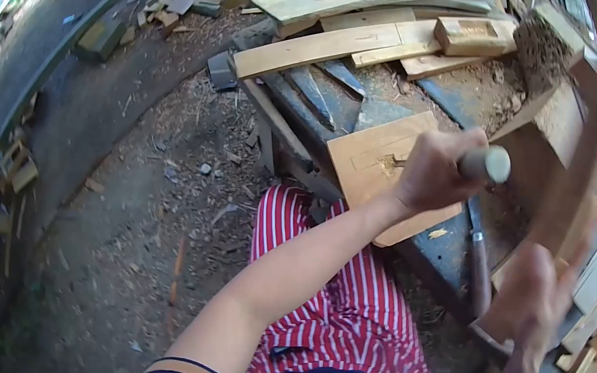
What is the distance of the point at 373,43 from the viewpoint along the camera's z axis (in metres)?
0.51

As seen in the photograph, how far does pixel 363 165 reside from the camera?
45.3cm

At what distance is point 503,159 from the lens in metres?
0.20

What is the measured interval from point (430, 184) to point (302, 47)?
368 mm

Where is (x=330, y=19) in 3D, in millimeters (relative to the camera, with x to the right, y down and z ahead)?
(55, -351, 556)

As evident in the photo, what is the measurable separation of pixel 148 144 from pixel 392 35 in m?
1.16

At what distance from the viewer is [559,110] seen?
30.9 centimetres

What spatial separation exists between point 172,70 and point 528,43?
1417mm

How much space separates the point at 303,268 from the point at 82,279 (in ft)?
4.83

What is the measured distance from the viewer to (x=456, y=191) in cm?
26.2

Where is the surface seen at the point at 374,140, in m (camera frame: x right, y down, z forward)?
(0.117, -0.073, 0.456)

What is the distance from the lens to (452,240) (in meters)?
0.44

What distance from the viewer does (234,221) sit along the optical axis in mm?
1151

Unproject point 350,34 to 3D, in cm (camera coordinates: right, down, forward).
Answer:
(9.0, -28.9, 51.2)

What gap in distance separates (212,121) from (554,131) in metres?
1.21

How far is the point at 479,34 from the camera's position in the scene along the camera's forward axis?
463mm

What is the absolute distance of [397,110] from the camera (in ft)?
1.56
